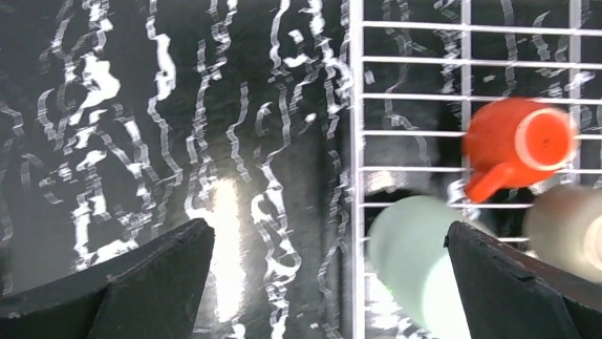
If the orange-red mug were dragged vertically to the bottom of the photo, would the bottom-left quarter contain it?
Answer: No.
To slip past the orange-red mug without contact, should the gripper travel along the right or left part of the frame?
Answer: Left.
